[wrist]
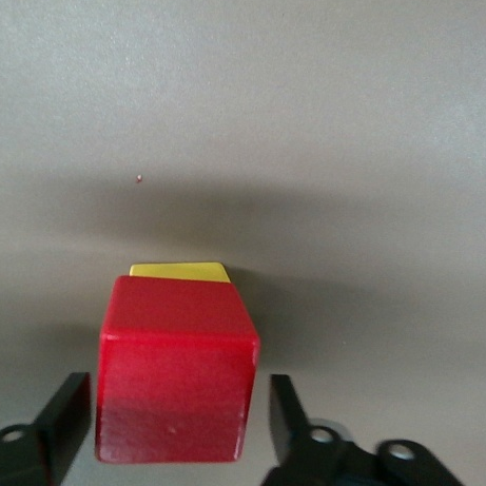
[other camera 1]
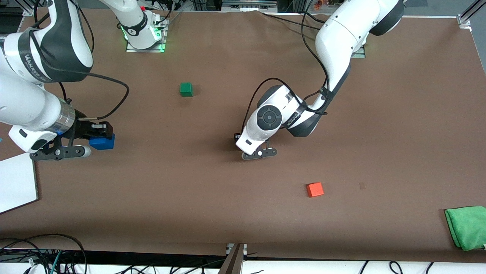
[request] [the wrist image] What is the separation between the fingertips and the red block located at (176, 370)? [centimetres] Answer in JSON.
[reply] {"answer_cm": 3.3}
